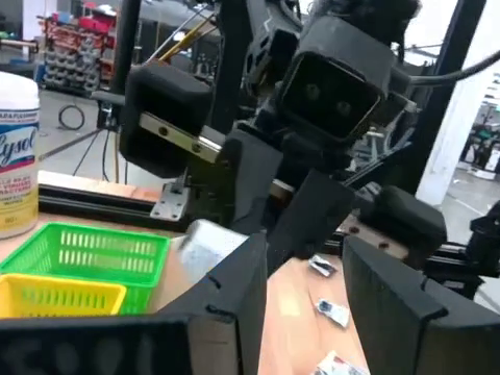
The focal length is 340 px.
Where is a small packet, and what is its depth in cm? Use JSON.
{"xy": [335, 311], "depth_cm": 47.6}
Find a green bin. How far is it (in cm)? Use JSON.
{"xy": [72, 251], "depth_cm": 43.3}
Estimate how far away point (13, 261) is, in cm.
34.5
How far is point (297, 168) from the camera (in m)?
0.189
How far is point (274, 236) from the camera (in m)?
0.157
